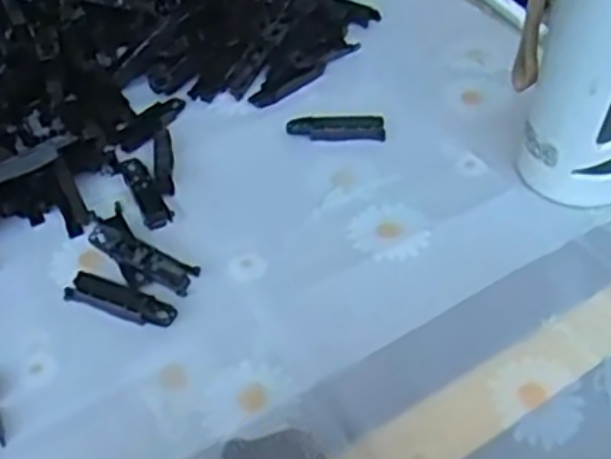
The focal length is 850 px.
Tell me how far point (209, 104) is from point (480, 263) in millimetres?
226

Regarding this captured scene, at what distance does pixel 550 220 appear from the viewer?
1.663 feet

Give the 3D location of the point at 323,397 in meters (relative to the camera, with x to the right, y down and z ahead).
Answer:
(0.009, 0.083, 0.420)

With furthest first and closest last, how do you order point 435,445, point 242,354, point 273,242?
point 273,242, point 242,354, point 435,445

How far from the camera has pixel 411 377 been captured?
0.42 metres

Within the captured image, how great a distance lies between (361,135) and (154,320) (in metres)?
0.19

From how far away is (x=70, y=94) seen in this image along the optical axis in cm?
56.3

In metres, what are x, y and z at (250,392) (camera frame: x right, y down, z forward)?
(-0.027, 0.082, 0.424)

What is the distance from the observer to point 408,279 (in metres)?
0.48

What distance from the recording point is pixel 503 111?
1.875 feet

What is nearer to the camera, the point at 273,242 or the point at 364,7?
the point at 273,242

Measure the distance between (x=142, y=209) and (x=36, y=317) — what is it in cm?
8.9

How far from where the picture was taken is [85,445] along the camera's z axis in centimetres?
40.7

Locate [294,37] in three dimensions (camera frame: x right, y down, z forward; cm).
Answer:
(-0.8, -13.8, 60.8)

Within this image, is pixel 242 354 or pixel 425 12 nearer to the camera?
pixel 242 354

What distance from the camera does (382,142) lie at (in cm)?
55.8

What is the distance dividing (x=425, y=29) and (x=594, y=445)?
35.3 cm

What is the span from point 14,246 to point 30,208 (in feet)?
0.08

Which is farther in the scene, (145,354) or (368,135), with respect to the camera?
(368,135)

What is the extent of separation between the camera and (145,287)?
1.535 feet

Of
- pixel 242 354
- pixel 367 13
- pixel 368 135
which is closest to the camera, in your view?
pixel 242 354

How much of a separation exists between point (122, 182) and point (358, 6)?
254 millimetres

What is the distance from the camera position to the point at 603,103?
46.4cm
